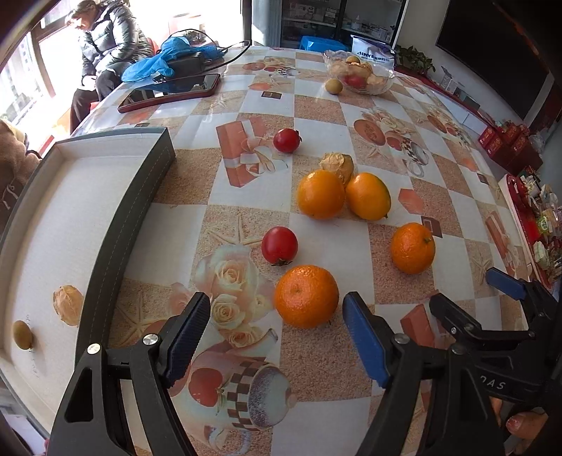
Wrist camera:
- depth at the spot at <216, 412>: 0.096 metres
- proximity winner the spot at <148, 149> vs the spot at <106, 275>: the spot at <106, 275>
- Euclidean distance the spot at <121, 293> to the spot at <216, 412>: 0.104 metres
- straight-line distance the spot at <148, 149> to the spot at <106, 275>: 0.129 metres
